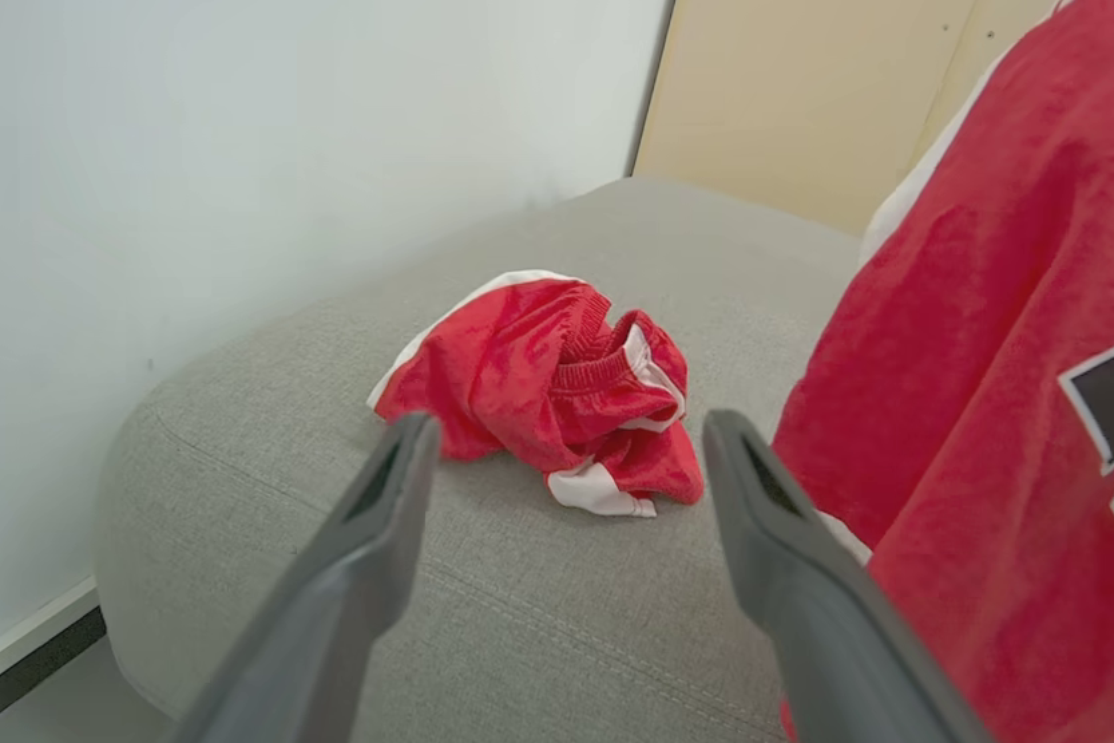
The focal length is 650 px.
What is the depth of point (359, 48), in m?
0.64
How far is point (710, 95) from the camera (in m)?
1.38
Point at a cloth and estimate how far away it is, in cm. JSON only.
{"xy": [550, 386], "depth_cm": 34.9}
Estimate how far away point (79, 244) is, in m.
0.46
